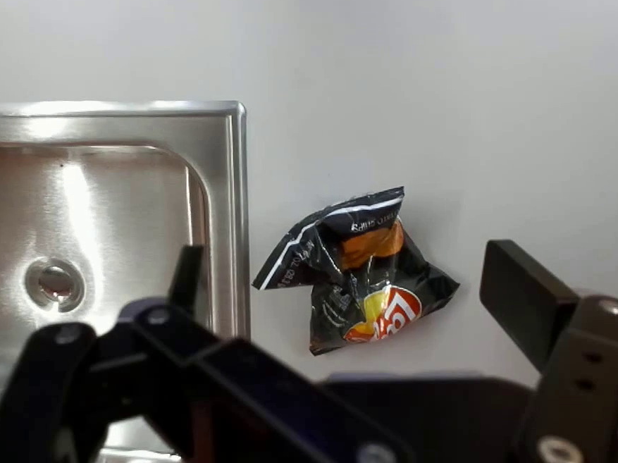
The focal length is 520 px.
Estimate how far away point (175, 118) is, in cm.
38.8
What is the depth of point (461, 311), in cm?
41.5
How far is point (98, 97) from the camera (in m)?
0.396
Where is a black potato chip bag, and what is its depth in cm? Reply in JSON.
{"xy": [347, 252], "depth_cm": 36.3}
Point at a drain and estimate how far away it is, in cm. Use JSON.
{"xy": [53, 280], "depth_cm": 56.2}
